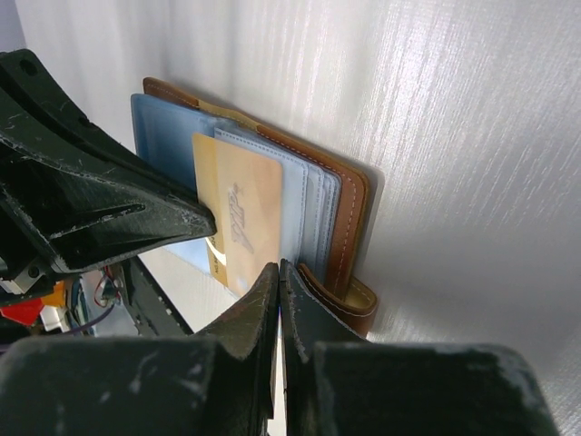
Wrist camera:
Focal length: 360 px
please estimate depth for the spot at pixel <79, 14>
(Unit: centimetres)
29.5

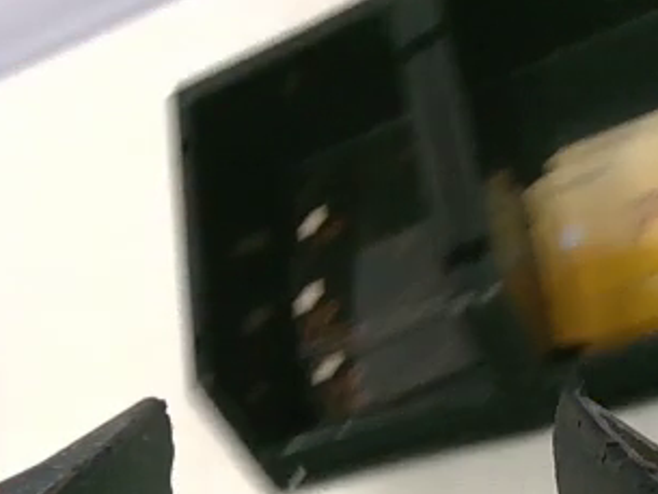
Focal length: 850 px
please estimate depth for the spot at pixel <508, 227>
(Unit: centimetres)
30.7

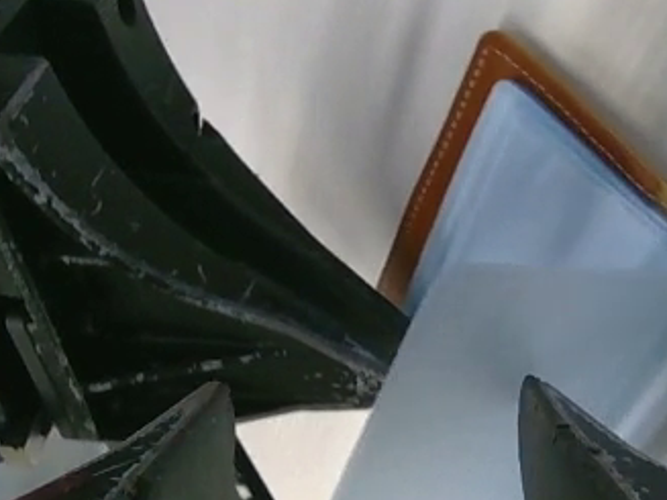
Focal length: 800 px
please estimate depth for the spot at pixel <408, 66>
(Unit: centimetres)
21.5

